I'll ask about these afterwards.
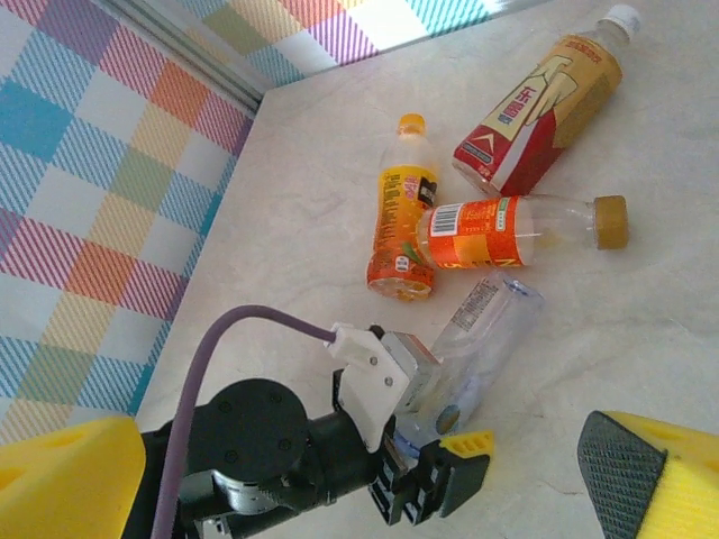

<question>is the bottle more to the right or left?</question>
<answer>Right.</answer>
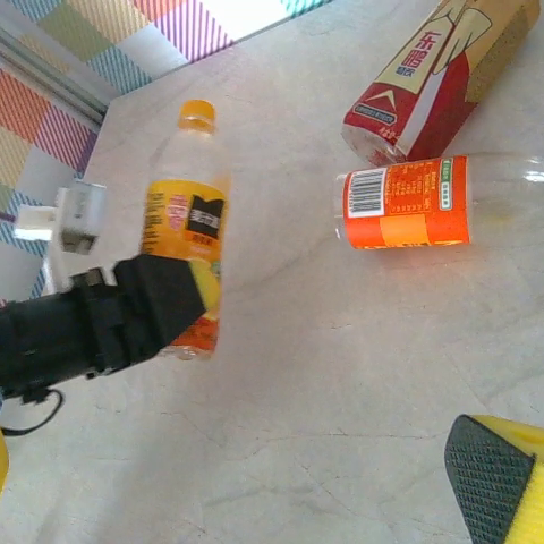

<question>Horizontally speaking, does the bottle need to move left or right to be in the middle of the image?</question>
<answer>Right.</answer>
